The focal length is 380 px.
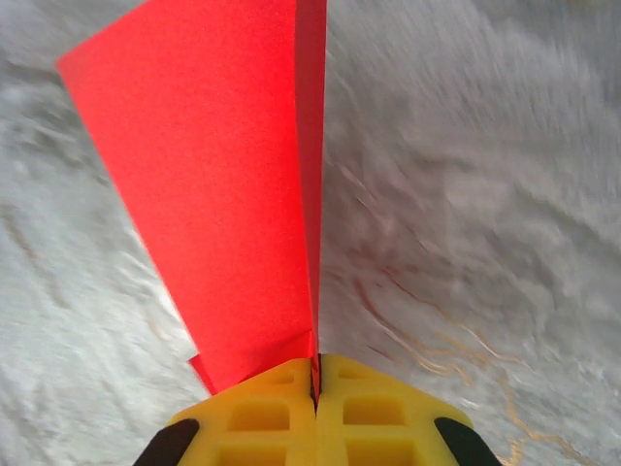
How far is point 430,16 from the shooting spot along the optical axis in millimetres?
161

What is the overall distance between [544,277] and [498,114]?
6.4 cm

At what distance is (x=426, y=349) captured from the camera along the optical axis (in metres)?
0.153

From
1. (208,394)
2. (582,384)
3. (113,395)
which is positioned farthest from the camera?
(113,395)

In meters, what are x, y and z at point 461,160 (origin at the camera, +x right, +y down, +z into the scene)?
(0.060, -0.029, 0.152)

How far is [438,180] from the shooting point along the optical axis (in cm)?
15.5

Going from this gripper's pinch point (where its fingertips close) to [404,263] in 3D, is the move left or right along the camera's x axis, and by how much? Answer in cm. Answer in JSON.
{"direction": "right", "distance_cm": 3.8}

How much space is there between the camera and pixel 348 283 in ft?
0.558

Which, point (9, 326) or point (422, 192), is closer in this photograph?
point (422, 192)

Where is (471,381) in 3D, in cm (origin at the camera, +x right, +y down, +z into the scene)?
(6.1, 5.7, 14.5)

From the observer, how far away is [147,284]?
0.227 m

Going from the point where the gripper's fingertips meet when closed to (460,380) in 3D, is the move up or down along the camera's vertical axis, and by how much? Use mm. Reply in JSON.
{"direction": "down", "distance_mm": 22}

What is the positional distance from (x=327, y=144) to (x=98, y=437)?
0.756 ft

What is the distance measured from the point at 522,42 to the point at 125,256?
236 mm

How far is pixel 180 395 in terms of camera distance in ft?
0.688

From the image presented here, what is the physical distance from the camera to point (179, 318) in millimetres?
214

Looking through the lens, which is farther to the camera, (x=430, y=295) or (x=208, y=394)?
(x=208, y=394)

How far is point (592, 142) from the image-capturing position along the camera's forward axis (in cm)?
13.3

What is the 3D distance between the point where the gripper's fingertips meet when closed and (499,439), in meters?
0.093

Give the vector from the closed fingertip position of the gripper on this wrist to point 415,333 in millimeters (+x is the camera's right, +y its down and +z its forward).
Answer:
(42, 6, 62)

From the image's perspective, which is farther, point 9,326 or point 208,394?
point 9,326

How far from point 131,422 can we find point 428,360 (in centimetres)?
18.3

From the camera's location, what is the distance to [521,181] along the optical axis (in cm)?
14.2

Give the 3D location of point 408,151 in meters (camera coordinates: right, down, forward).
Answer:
(0.041, -0.035, 0.162)

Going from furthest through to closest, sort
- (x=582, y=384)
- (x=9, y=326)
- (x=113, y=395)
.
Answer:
(x=9, y=326), (x=113, y=395), (x=582, y=384)

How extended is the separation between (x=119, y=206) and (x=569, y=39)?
247 millimetres

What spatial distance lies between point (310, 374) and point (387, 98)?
0.129 meters
